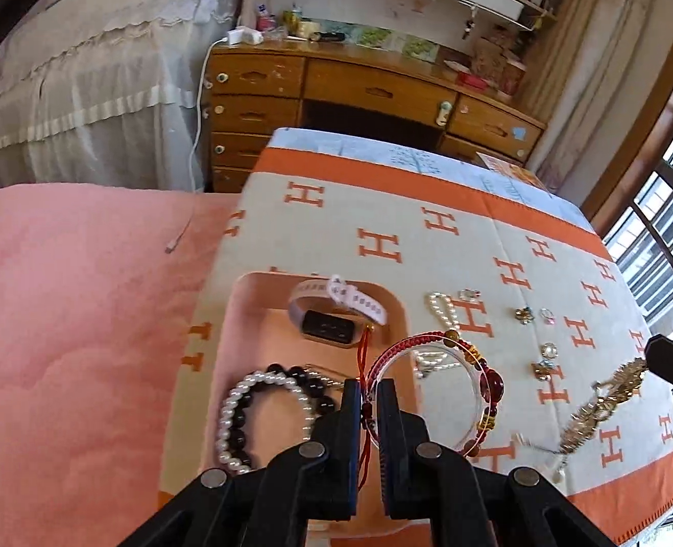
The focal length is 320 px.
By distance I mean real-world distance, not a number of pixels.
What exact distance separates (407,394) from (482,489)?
141mm

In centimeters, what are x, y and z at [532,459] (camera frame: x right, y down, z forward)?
(16.9, 15.8, 19.8)

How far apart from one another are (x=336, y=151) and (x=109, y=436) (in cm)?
51.4

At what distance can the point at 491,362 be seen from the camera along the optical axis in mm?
261

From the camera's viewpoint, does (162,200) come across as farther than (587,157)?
No

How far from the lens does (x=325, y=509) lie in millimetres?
59

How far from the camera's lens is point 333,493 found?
0.06 metres

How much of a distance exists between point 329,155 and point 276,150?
8.2 cm

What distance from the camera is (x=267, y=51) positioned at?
0.82 m

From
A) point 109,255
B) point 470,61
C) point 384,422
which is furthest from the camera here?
point 470,61

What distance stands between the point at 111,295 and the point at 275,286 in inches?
13.21

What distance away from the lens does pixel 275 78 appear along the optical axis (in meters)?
0.90

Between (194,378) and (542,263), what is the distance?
1.461 ft

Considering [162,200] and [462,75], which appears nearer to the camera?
[162,200]

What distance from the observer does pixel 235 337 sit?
0.22m

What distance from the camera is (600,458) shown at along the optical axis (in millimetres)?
195

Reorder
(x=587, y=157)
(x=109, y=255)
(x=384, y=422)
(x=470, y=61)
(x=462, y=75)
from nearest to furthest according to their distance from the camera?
(x=384, y=422) → (x=109, y=255) → (x=587, y=157) → (x=462, y=75) → (x=470, y=61)

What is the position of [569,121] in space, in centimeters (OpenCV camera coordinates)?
(80.1, -58.0, 79.6)

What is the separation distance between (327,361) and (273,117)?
1.02 m

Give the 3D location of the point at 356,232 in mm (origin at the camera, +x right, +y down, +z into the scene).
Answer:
(22, -46, 350)

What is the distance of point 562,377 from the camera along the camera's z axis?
10.16 inches

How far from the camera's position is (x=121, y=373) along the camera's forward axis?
1.059ft

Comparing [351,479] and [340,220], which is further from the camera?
[340,220]
